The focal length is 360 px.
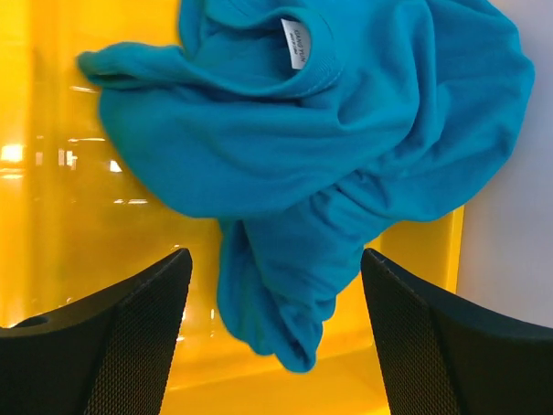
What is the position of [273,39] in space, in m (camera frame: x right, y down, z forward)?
(-0.001, -0.083, 0.177)

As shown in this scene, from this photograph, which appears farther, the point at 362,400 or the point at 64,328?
the point at 362,400

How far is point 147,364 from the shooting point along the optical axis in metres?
0.102

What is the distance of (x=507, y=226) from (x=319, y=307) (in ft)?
0.425

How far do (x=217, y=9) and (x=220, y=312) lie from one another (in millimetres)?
160

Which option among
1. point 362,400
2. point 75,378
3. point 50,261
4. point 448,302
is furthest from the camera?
point 362,400

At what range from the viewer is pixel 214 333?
0.226 metres

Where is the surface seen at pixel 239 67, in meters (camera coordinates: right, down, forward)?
(-0.017, -0.067, 0.171)

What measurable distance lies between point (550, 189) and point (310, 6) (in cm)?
16.5

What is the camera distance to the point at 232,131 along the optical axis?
0.148 m

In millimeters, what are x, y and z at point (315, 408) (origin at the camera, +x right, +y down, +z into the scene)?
(23, 120, 212)

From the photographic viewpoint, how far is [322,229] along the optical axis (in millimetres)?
185

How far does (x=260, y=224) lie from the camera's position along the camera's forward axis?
0.181m

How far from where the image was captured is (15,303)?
0.416 feet

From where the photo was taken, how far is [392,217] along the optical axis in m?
0.206

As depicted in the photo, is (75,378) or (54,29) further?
(54,29)

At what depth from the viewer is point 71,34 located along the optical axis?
0.575ft

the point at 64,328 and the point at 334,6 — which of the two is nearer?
the point at 64,328

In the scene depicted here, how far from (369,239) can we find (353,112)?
9.2 centimetres

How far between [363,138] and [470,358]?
0.117 m

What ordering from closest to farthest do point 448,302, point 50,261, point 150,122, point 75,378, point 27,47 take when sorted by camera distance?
point 75,378
point 448,302
point 27,47
point 150,122
point 50,261

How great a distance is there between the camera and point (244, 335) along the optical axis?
0.198 meters

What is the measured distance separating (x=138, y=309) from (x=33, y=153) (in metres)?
0.075
